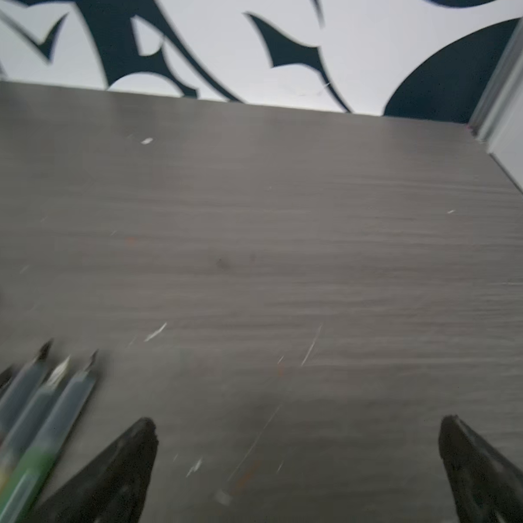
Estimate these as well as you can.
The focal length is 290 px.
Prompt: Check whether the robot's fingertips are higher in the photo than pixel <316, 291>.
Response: No.

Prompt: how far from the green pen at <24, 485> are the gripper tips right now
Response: 4.7 inches.

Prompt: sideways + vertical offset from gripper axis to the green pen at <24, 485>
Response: Left 4.4 inches and down 1.6 inches.

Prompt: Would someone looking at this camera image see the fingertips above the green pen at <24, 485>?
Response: Yes.

